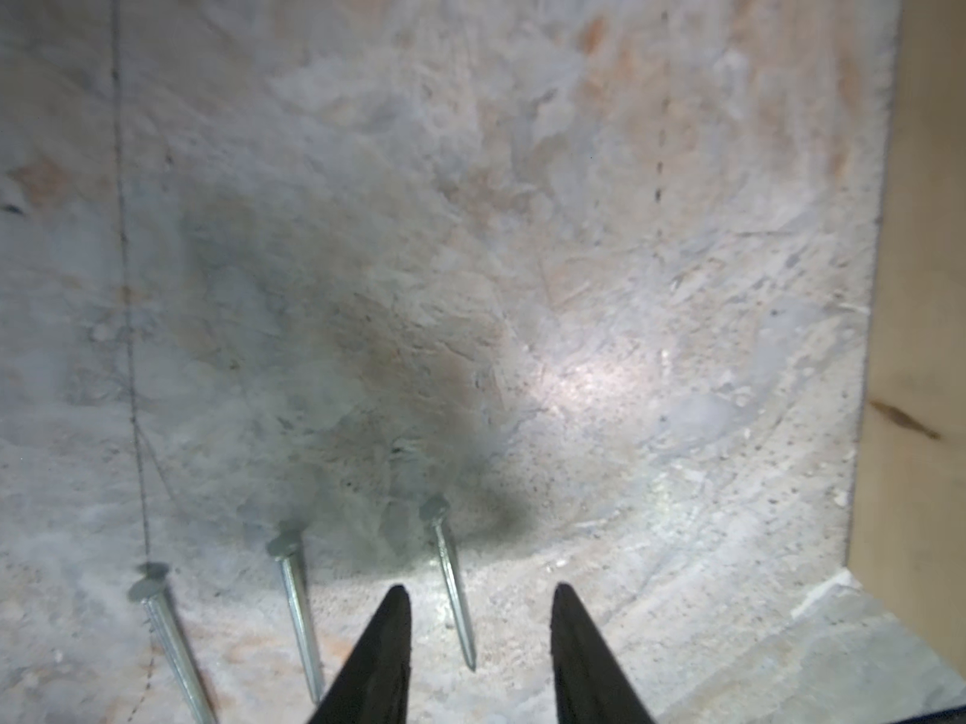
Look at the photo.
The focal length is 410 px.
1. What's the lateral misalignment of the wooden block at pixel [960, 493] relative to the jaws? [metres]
Right: 0.100 metres
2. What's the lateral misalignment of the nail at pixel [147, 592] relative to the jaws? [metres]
Left: 0.076 metres
